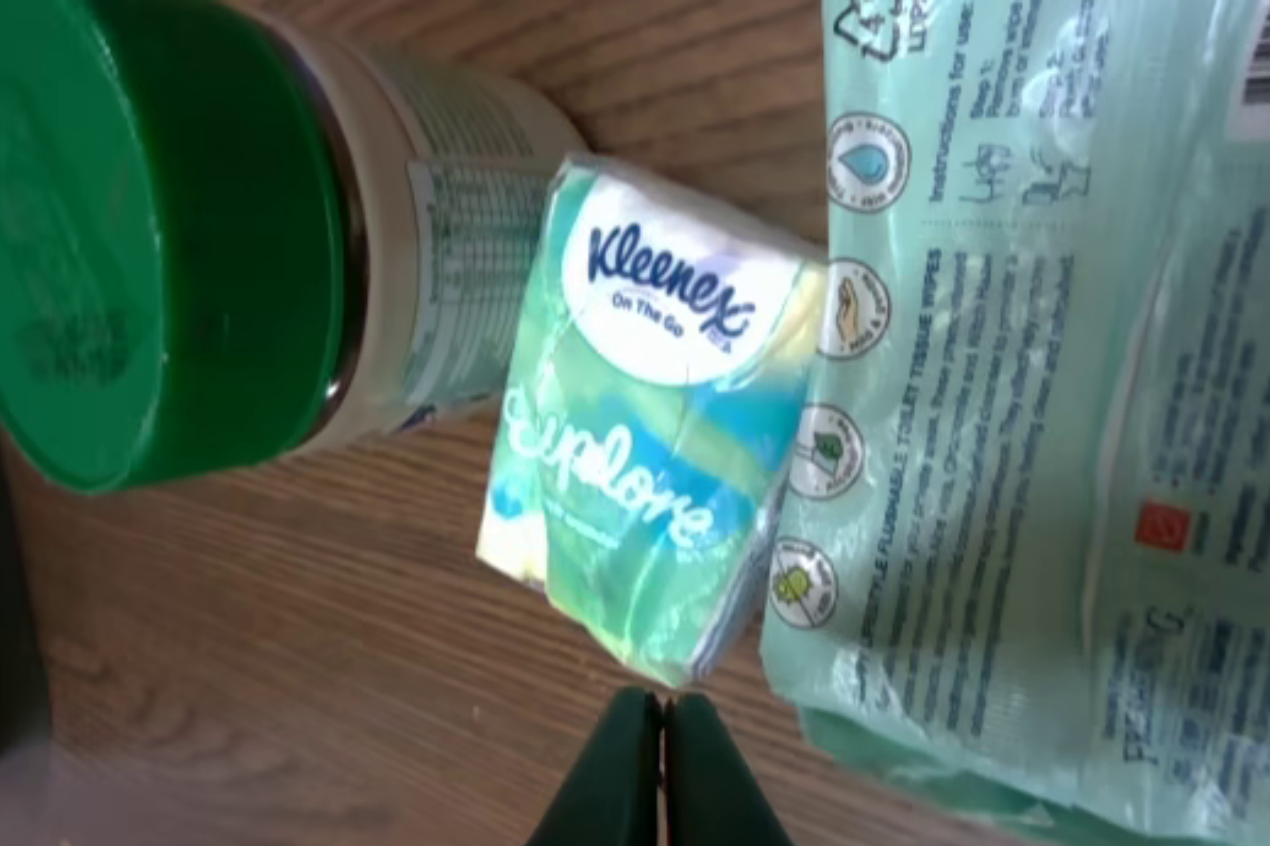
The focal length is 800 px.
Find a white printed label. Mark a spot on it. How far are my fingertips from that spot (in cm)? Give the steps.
Where the fingertips would meet: pixel (668, 730), depth ≈ 9.5 cm
White printed label: pixel (673, 290), depth ≈ 11.7 cm
Forward = object depth - fingertip depth = 11.7 - 9.5 = 2.2 cm
Right of the fingertips ≈ 0.1 cm
Down from the fingertips ≈ -5.6 cm
Distance = √(forward² + right² + down²) = √(2.2² + 0.1² + (-5.6)²) = 6.0 cm
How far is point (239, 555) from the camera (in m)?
0.26
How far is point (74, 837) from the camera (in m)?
0.40
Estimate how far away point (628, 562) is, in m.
0.13
